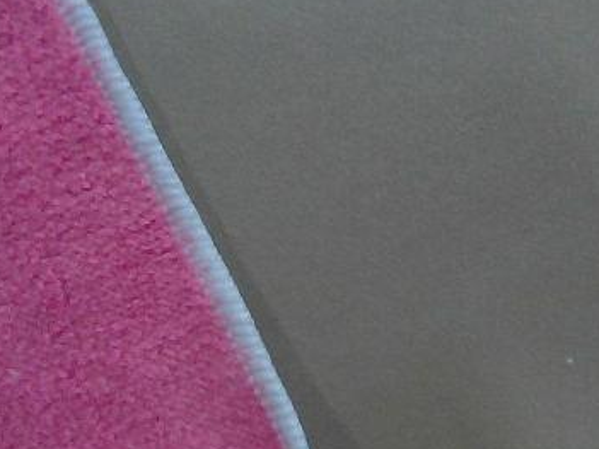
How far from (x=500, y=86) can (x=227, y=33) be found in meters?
0.061

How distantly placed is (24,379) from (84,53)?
0.074 m

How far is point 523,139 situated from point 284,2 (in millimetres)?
60

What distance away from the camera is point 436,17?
0.174m

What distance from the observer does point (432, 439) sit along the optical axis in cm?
17.1

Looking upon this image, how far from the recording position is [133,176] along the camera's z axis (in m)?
0.178

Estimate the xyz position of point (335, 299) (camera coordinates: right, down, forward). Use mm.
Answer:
(8, 17, 174)

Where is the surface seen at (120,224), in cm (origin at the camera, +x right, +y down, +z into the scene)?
(-4.0, 0.0, 17.7)

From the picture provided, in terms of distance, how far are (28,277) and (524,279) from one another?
110 millimetres

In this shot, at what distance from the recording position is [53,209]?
0.179 meters

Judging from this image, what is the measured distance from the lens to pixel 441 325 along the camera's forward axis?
0.563 ft

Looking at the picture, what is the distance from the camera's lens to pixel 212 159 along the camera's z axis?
0.581 feet

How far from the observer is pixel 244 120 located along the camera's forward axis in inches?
6.96

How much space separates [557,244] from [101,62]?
10.8cm

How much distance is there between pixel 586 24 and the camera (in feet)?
0.562

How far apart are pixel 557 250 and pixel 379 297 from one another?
0.131ft

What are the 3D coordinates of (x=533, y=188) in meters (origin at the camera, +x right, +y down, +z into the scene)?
(0.051, -0.008, 0.171)

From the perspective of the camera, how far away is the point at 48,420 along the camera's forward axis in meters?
0.177
